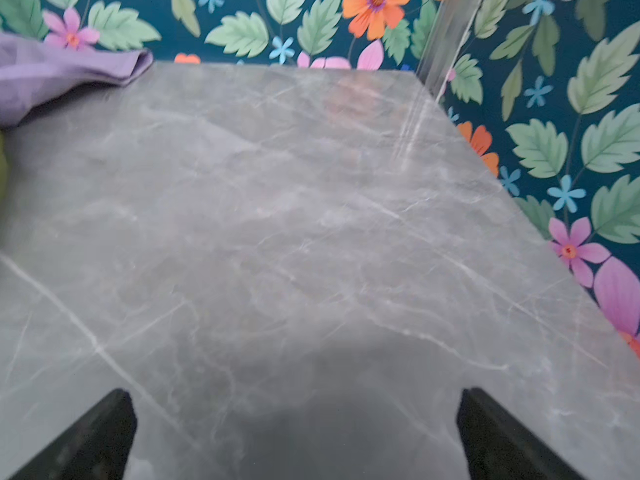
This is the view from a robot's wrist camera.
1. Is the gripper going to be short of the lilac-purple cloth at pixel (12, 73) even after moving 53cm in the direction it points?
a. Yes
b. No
b.
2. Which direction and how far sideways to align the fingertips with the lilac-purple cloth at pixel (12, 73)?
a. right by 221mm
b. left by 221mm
b.
